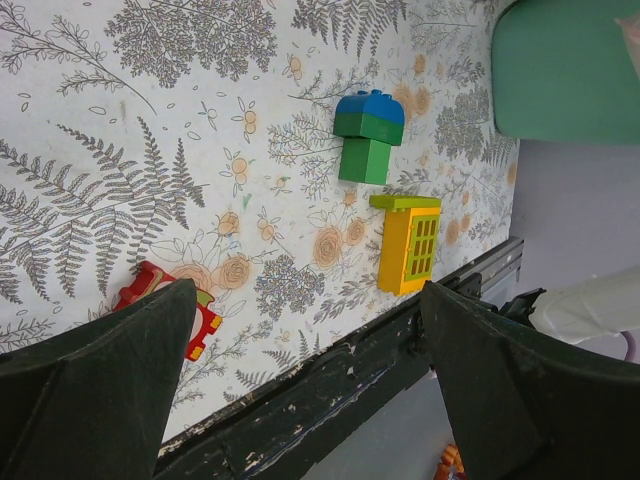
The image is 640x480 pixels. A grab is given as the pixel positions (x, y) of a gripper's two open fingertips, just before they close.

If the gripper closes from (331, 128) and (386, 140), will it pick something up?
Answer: Yes

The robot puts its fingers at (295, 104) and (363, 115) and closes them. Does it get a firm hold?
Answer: No

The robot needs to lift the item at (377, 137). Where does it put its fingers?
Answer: [[345, 185], [361, 86]]

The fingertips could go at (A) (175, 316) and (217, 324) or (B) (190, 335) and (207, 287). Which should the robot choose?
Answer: A

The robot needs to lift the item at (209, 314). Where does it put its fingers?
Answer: [[170, 330], [223, 315]]

